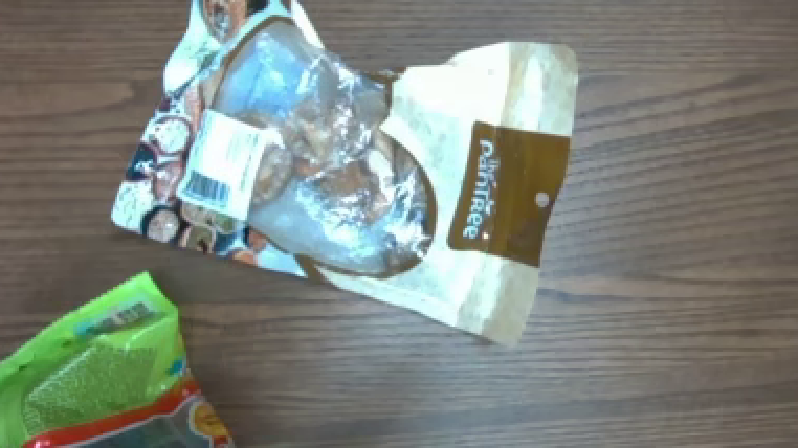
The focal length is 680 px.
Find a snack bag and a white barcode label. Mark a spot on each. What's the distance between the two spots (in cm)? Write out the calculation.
Snack bag: pixel (359, 181), depth ≈ 35.6 cm
White barcode label: pixel (218, 170), depth ≈ 34.2 cm
Offset across the image ≈ 6.9 cm
Depth offset = 35.6 − 34.2 = 1.4 cm
Straight-line distance = √(offset across the image² + depth offset²) = √(6.9² + 1.4²) = 7.0 cm
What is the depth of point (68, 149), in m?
0.36
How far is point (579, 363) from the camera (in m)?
0.40
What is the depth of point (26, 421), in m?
0.29
